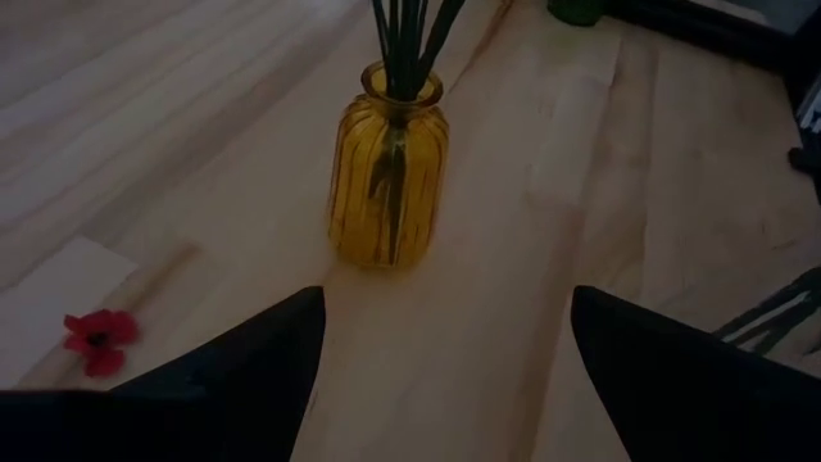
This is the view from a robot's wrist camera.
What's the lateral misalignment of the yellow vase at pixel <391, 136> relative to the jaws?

2.1 cm to the left.

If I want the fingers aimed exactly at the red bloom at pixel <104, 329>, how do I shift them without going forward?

16.4 cm to the left; 5.9 cm down.

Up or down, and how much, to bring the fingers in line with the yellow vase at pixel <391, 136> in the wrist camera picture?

3.2 cm up.

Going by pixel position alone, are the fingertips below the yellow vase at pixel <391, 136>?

Yes.

